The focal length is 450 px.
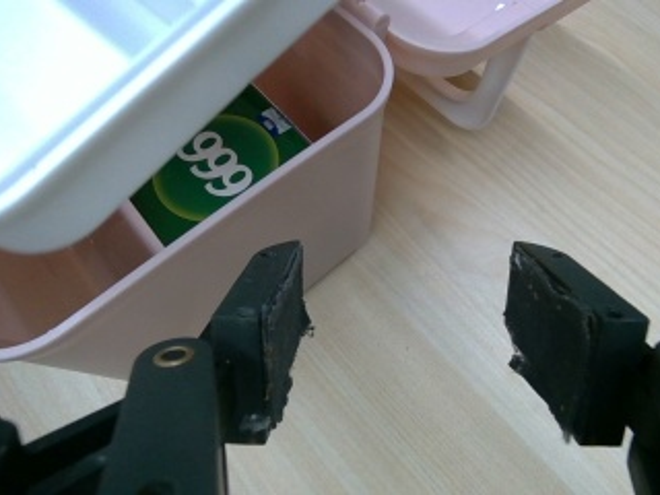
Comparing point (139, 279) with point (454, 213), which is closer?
point (139, 279)

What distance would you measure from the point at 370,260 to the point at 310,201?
0.336 ft

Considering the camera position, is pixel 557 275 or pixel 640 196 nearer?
pixel 557 275

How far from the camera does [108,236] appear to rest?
10.50 inches

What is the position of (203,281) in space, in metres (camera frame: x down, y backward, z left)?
(0.011, -0.152, 0.042)

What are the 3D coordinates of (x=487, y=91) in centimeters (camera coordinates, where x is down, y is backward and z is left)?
(-8.3, -23.1, -8.4)

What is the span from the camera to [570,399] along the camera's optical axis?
0.244 ft

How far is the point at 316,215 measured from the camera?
17.9cm

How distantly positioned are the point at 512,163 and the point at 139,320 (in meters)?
0.234

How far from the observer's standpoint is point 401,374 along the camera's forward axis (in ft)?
0.765

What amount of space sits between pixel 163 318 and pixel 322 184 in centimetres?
7.1

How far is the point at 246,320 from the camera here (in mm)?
74

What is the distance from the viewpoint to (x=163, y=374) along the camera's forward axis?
0.218ft

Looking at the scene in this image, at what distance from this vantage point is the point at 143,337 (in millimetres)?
154

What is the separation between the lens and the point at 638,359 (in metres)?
0.068

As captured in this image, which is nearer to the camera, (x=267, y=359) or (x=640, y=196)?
(x=267, y=359)

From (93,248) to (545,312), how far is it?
252mm

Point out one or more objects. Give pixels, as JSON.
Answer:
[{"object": "box", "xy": [267, 238]}, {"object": "lid", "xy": [446, 31]}, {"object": "tray", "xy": [85, 93]}]
